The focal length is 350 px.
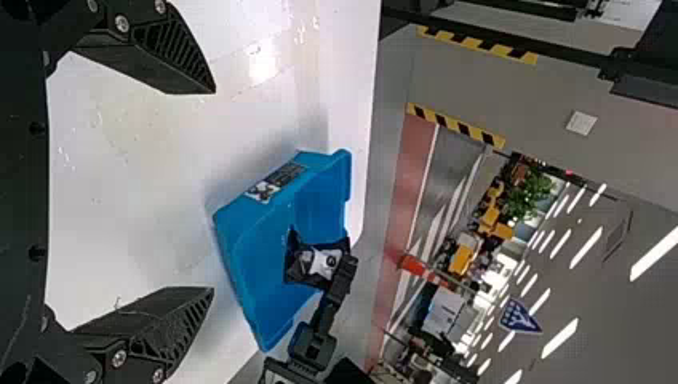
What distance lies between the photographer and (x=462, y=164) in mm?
5502

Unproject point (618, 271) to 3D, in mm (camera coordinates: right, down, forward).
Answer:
(3817, 1105, 4695)

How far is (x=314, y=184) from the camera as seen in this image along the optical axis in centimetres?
58.3

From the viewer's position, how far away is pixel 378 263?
4059 millimetres

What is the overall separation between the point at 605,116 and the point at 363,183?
192.2cm

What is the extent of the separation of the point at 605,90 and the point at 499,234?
7.40 meters

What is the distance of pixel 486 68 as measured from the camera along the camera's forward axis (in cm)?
222.5

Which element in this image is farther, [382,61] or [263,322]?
[382,61]

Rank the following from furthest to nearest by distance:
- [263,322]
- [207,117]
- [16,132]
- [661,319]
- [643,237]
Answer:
1. [643,237]
2. [661,319]
3. [263,322]
4. [207,117]
5. [16,132]

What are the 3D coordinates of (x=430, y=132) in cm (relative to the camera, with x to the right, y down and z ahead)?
(93.8, -60.3, 355.0)

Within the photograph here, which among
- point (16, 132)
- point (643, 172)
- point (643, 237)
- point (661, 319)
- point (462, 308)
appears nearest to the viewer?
point (16, 132)

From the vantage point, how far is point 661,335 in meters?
3.30

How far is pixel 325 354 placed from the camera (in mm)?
511

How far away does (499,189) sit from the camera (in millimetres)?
8934

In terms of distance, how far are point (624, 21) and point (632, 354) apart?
26.931 ft

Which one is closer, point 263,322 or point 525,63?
point 263,322

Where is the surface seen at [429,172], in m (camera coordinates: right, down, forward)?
(1.073, -0.224, 4.137)

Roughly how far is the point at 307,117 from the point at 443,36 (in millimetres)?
2119

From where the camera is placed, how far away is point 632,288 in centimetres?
415.1

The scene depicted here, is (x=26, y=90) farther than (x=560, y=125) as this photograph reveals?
No

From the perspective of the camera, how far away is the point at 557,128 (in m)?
2.15

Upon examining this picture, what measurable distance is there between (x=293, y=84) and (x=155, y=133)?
7.70 inches

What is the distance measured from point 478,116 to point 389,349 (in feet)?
19.03
